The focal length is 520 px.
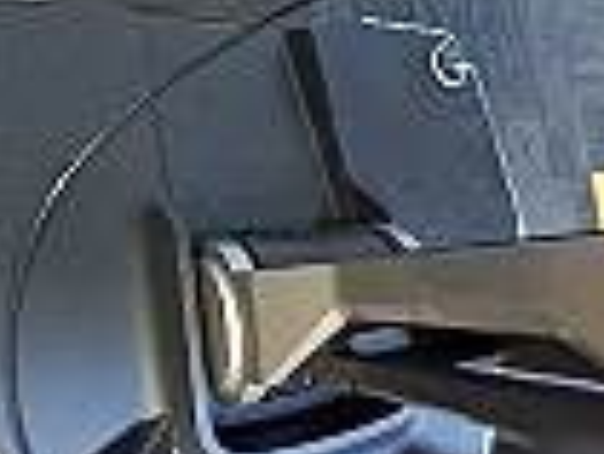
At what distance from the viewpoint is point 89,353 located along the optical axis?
375mm

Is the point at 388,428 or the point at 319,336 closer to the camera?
the point at 319,336

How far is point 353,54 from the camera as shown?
589 millimetres

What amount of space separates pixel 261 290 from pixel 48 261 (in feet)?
0.576

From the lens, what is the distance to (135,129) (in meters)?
0.438

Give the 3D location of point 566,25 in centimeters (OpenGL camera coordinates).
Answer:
(57.4, 44.2, -120.9)

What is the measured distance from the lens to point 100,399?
1.222 ft

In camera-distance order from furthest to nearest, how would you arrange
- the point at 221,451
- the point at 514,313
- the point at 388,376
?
the point at 221,451 > the point at 388,376 > the point at 514,313

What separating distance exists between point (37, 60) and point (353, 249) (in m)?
0.307

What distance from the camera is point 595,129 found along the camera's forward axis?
47.66 inches

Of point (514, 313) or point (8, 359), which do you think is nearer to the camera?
point (514, 313)

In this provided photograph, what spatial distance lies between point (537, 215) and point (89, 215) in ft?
3.073

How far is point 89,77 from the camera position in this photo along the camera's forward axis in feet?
1.410

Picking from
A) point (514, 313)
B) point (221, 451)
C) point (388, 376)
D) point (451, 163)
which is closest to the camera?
point (514, 313)

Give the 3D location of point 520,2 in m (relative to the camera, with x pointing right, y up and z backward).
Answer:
(0.453, 0.471, -1.145)

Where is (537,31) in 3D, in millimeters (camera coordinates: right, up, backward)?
(494, 415, -1160)

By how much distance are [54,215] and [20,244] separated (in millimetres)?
34

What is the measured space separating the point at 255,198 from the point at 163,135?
109 millimetres

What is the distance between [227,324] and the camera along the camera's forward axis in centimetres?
35.4

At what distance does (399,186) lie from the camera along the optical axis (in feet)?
1.871

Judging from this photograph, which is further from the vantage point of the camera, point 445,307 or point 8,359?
point 8,359

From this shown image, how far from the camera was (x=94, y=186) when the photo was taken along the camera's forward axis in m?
0.408

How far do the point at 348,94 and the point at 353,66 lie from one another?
0.040 meters
